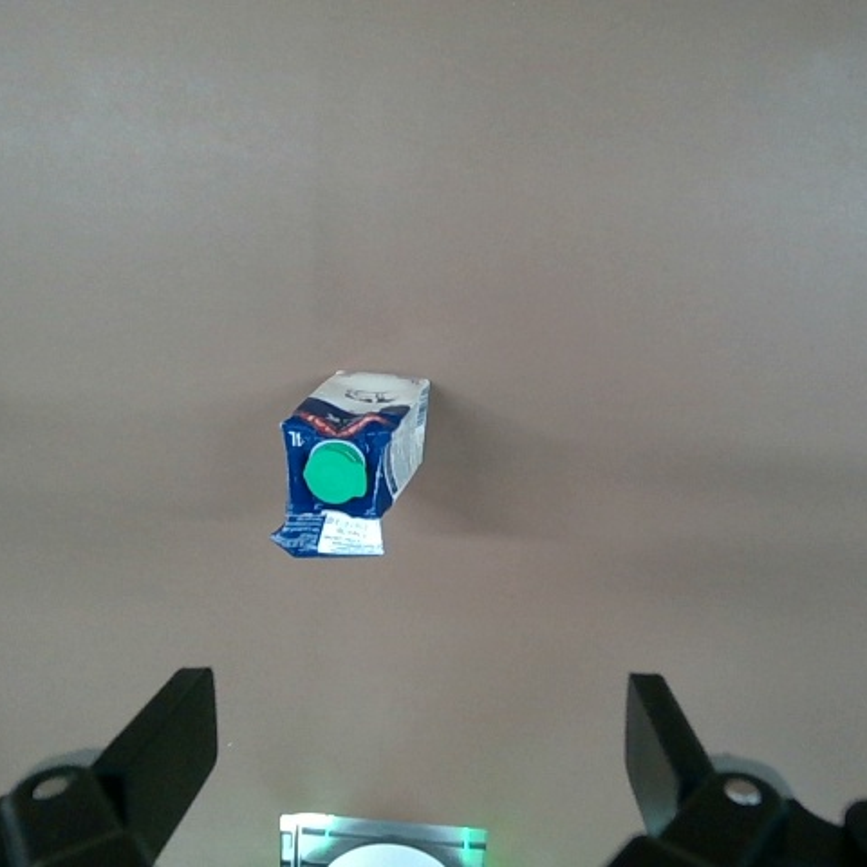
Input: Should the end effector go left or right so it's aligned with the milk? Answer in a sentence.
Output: For the milk, it's left.
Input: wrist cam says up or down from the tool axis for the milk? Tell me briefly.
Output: Direction: up.
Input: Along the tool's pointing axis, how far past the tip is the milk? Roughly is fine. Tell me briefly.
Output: Approx. 8 inches.
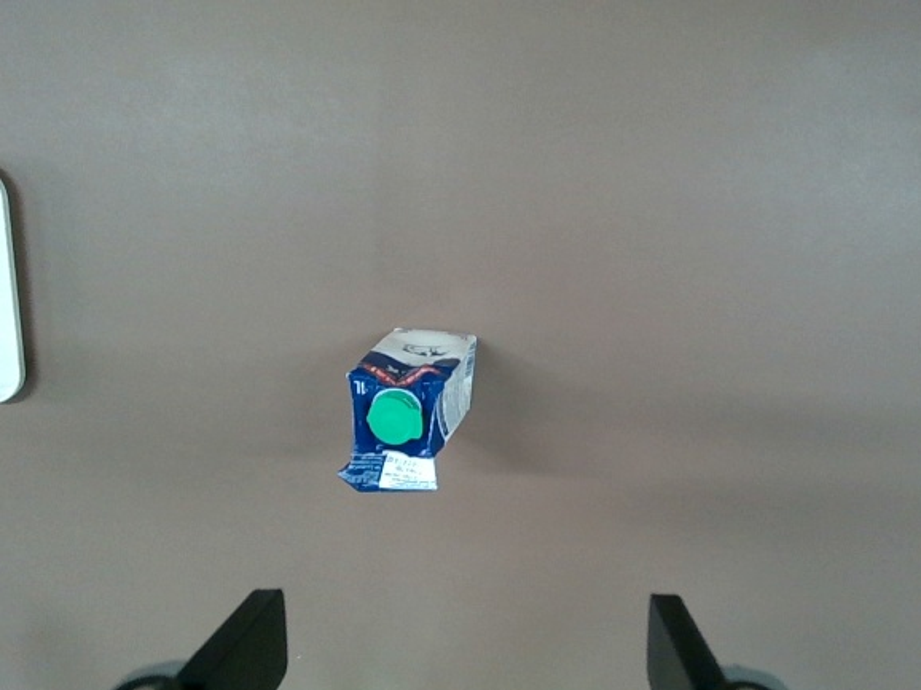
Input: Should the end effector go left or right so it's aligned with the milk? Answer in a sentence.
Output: For the milk, it's left.
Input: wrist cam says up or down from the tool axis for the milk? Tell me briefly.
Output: Direction: up.
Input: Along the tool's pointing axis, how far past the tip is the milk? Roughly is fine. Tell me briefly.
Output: Approx. 8 inches.
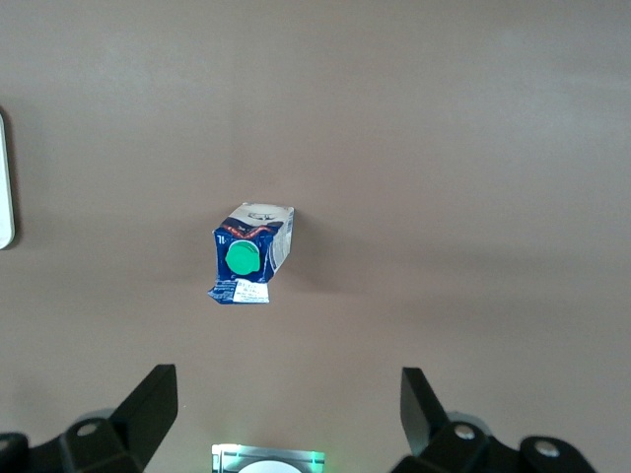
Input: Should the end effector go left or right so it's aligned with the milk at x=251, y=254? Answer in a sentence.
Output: For the milk at x=251, y=254, it's left.
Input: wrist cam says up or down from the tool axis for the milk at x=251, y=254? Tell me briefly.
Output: Direction: up.
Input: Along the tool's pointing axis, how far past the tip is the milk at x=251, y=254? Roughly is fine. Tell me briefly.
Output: Approx. 8 inches.
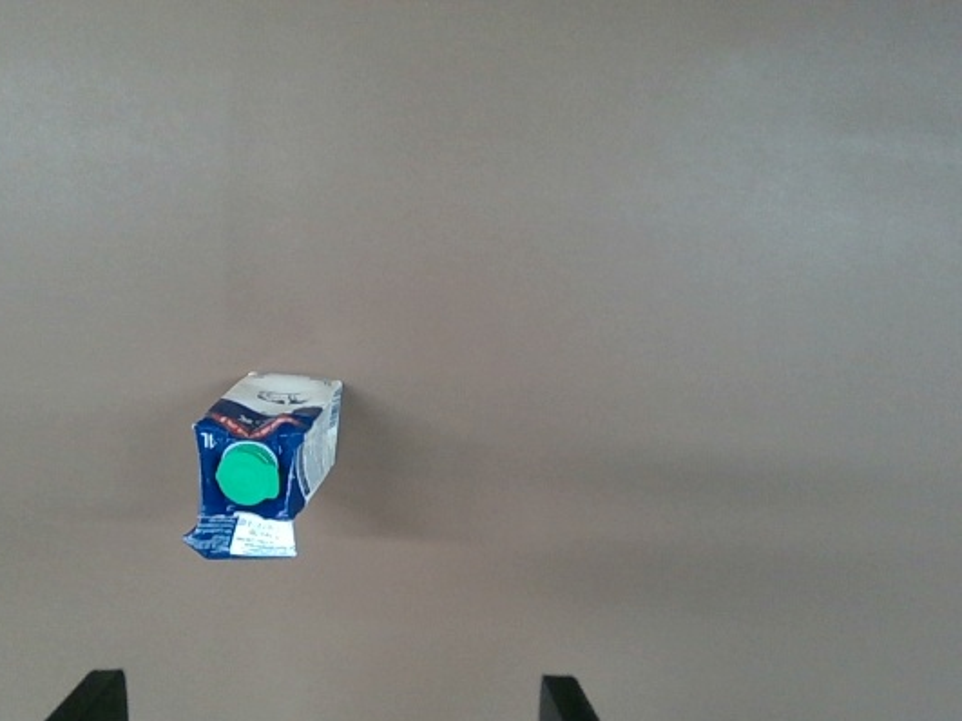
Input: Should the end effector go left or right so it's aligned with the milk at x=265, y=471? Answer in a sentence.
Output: For the milk at x=265, y=471, it's left.
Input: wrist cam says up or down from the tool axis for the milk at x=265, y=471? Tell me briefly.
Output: Direction: up.
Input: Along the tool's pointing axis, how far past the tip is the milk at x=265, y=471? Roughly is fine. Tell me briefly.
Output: Approx. 8 inches.
